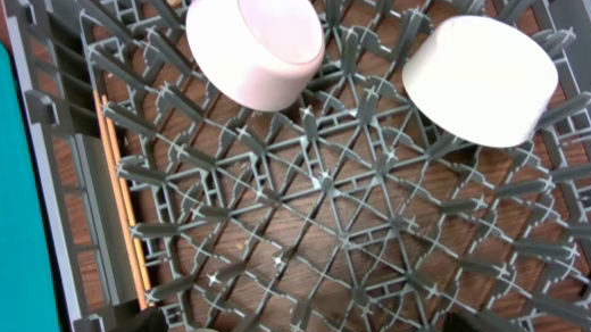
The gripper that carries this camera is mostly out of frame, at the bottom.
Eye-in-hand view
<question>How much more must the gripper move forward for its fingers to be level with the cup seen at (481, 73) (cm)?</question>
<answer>20.4 centimeters</answer>
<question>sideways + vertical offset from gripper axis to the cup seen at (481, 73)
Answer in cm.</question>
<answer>12.5 centimeters right, 4.0 centimeters up</answer>
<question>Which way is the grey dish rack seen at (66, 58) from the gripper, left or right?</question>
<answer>left</answer>
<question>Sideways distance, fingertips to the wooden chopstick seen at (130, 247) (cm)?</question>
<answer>17.0 centimeters left</answer>
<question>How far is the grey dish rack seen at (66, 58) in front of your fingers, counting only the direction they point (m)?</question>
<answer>0.311 meters</answer>
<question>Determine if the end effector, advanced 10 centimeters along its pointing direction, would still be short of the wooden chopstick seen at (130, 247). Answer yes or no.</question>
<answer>yes</answer>
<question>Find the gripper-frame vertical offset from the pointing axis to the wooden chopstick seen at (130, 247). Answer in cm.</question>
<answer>12.4 centimeters down</answer>
